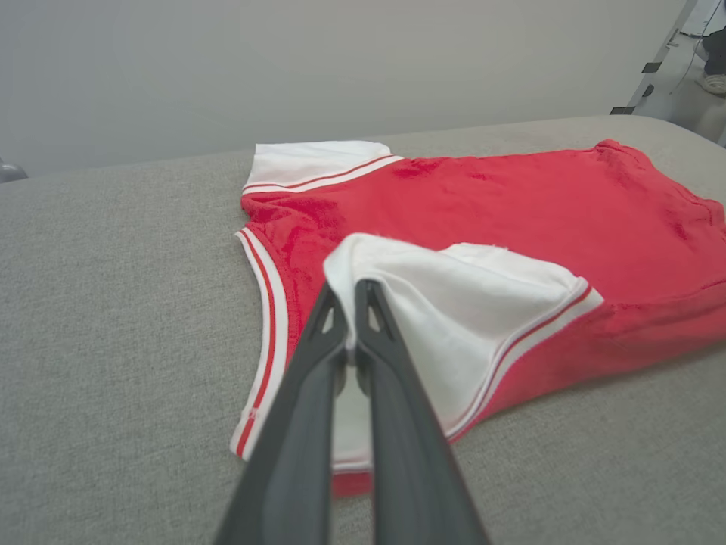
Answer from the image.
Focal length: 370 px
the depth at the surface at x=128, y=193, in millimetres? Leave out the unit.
321
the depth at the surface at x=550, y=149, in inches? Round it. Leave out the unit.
18
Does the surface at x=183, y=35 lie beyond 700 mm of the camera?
no
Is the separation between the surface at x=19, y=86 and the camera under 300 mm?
no
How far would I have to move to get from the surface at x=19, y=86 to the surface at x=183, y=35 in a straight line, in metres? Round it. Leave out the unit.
0.25
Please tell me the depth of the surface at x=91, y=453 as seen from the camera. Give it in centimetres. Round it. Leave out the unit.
18
